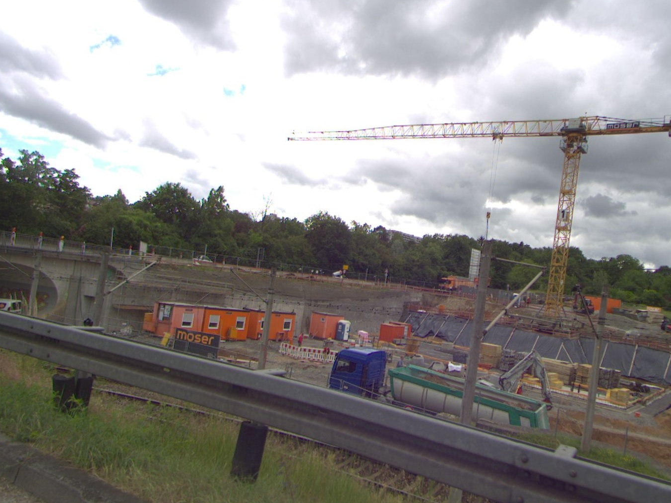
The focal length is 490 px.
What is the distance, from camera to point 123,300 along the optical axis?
147 ft

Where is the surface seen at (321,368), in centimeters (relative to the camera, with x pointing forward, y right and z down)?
(3793, -105, 878)

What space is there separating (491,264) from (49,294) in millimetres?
44474

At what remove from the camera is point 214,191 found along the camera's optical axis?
270 ft

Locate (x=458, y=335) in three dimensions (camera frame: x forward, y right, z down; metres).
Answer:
(67.92, 17.70, 11.59)

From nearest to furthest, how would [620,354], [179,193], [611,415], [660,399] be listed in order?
[611,415] → [660,399] → [620,354] → [179,193]

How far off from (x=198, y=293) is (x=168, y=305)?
8466 millimetres

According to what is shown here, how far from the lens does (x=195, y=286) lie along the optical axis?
54.6 meters

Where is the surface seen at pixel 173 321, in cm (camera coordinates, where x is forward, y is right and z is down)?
(4105, -1292, 549)

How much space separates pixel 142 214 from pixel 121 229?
17.8 feet

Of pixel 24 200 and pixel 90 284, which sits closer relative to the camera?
pixel 90 284

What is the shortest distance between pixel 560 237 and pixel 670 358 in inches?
794

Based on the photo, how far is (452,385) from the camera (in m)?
25.7

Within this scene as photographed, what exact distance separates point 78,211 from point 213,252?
60.2 feet

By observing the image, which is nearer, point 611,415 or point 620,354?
point 611,415

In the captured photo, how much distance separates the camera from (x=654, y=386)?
49.5 m

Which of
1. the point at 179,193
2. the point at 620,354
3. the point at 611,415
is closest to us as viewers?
the point at 611,415

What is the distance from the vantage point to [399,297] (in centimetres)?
7684

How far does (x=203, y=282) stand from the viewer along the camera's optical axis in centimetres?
5558

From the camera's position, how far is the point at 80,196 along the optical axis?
66.1 m

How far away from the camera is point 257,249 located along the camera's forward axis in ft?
264

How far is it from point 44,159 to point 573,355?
66.2 meters

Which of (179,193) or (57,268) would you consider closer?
(57,268)
